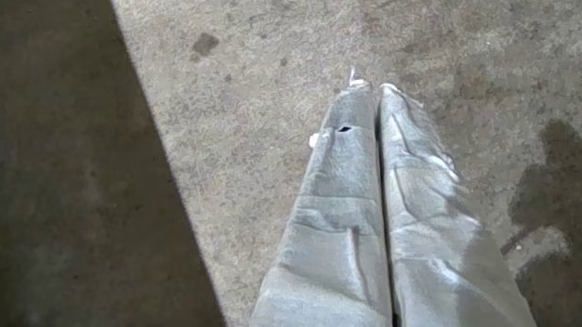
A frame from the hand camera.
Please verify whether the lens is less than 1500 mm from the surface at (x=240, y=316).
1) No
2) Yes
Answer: 2
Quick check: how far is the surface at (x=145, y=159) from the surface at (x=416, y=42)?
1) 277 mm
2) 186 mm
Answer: 1
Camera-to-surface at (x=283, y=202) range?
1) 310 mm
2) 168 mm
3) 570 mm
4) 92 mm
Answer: 3
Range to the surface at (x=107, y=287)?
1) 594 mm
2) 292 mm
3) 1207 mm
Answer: 1
